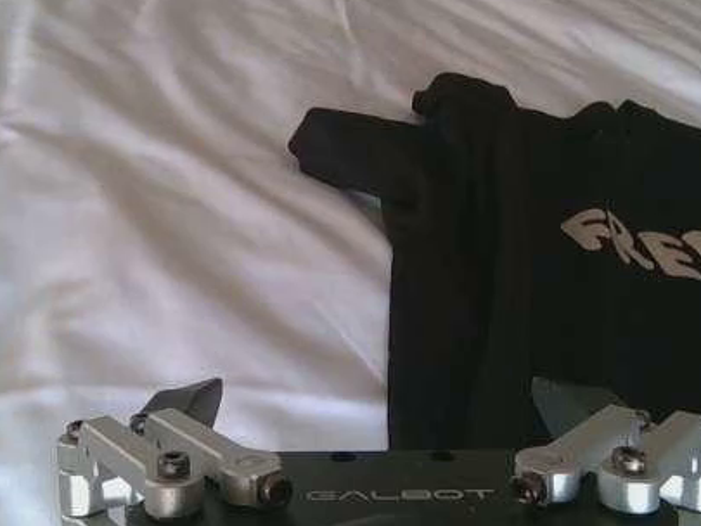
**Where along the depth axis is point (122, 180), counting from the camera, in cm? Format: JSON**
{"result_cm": 42.8}

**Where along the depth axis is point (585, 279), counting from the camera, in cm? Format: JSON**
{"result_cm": 41.9}

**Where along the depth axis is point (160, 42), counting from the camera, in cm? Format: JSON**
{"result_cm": 60.5}

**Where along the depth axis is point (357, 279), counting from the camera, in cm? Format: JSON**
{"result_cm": 39.7}

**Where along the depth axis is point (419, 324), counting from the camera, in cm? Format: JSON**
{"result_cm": 36.0}

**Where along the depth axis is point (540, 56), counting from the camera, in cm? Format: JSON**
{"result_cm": 76.4}

